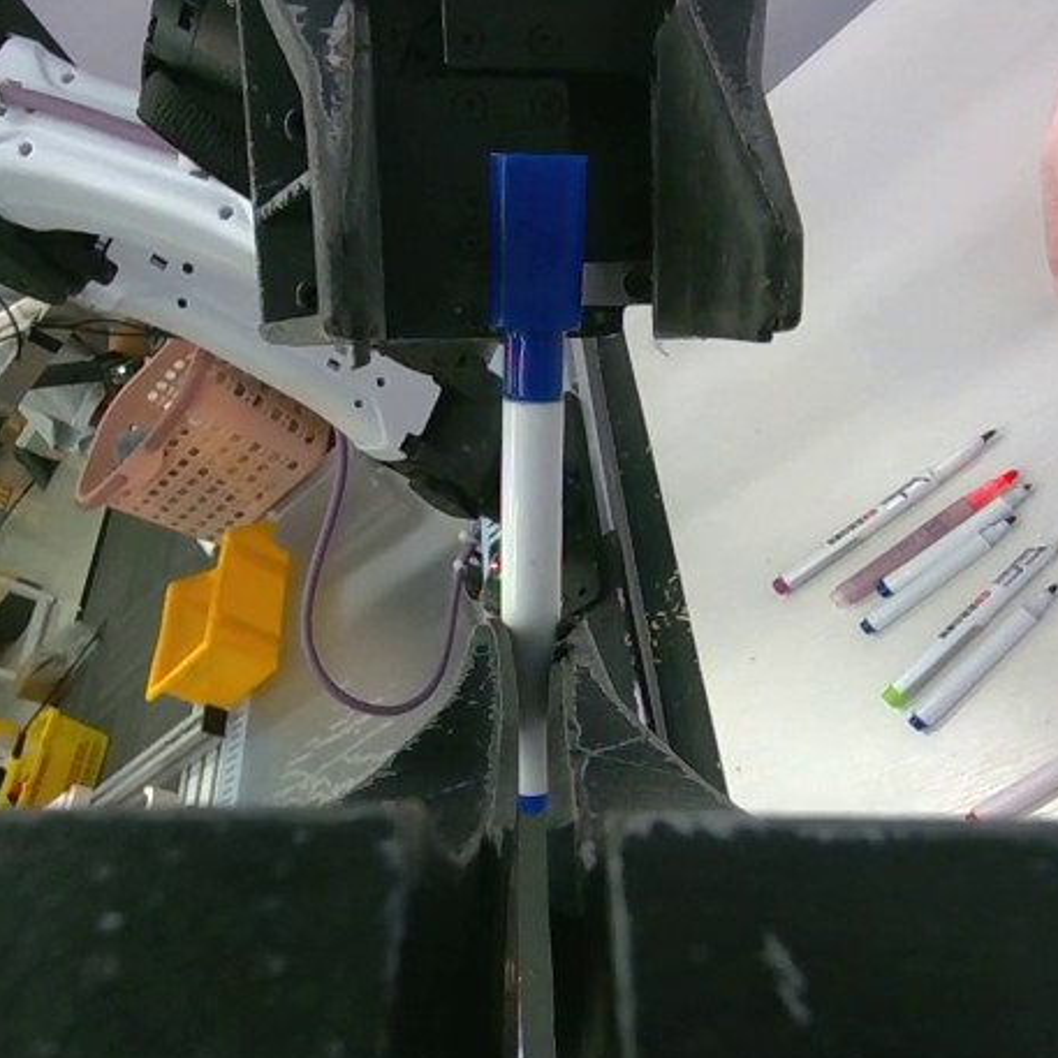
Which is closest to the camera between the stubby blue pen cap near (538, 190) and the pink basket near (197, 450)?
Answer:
The stubby blue pen cap.
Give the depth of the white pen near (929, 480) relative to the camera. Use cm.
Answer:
About 45.1 cm.
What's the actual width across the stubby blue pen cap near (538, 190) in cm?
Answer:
About 1.2 cm.
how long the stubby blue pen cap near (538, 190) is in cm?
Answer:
About 2.1 cm.
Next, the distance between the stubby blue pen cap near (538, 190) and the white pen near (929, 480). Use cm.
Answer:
About 38.9 cm.
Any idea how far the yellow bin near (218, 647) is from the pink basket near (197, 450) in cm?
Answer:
About 23.4 cm.
